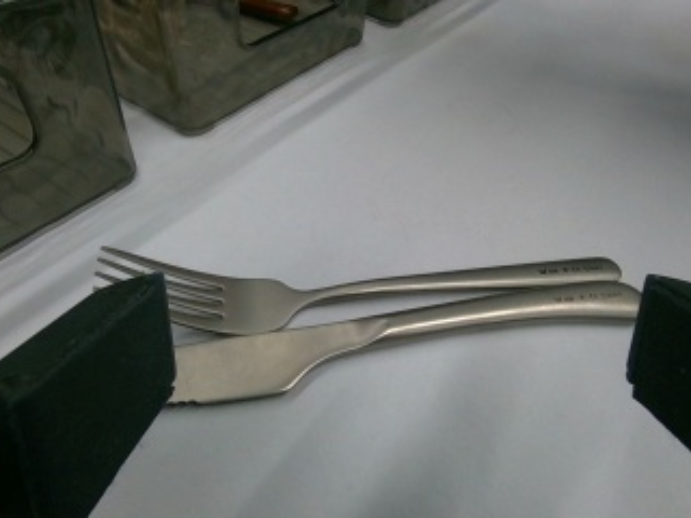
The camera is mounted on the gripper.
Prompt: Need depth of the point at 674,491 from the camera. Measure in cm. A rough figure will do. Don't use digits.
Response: fourteen centimetres

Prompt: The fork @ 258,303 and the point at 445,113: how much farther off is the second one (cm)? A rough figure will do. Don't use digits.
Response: ten centimetres

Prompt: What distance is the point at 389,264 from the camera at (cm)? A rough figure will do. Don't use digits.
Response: nineteen centimetres

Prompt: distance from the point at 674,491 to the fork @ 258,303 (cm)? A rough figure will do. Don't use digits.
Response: fourteen centimetres

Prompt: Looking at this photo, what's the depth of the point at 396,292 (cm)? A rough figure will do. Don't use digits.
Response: seventeen centimetres

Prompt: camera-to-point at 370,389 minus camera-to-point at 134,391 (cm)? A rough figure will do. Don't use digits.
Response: eight centimetres

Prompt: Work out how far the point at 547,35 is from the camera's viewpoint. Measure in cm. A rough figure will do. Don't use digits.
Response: thirty-four centimetres

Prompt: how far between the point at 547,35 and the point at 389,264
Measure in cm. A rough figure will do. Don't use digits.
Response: twenty-seven centimetres

